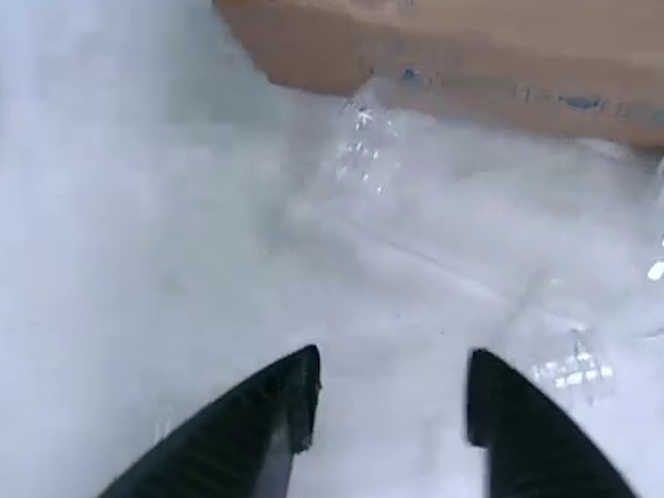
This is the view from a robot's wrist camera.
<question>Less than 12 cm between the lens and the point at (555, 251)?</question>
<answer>no</answer>
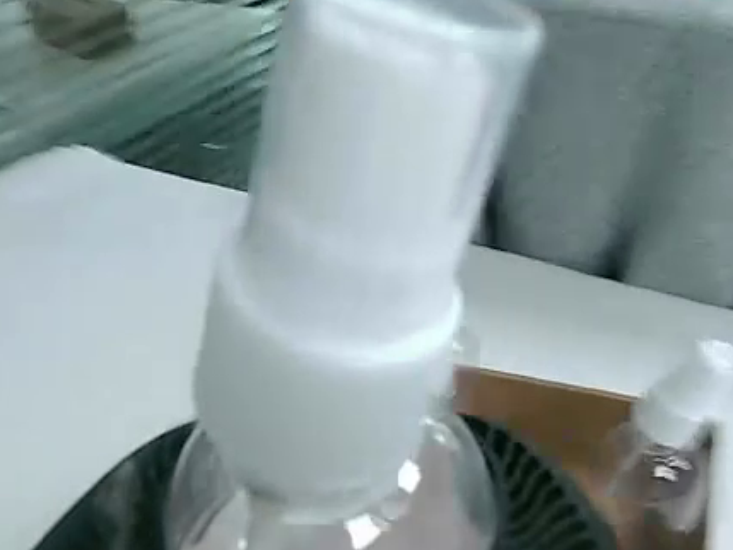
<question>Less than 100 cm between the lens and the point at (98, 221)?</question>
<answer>yes</answer>
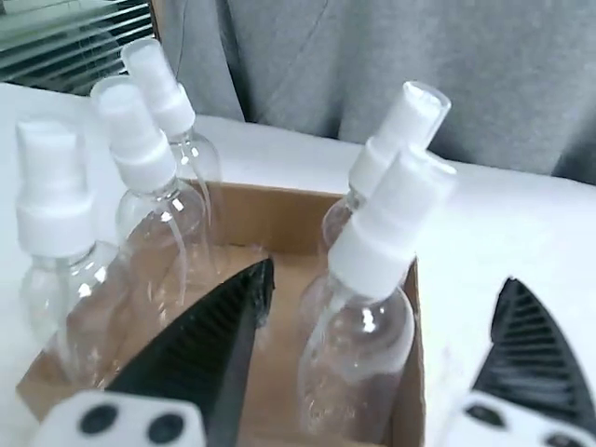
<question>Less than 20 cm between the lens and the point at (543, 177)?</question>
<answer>no</answer>
